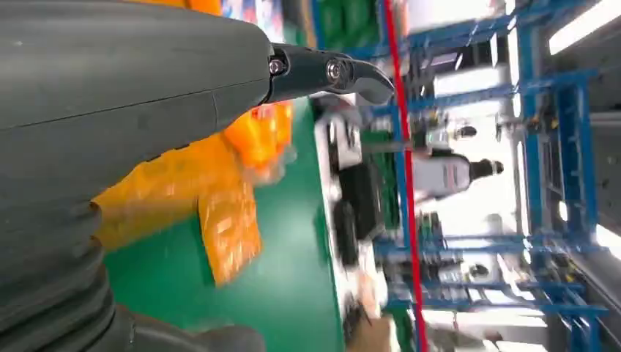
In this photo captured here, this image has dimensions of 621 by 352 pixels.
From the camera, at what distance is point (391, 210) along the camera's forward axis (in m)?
2.39

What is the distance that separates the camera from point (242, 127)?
0.41 metres

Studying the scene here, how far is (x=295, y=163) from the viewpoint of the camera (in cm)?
66.8
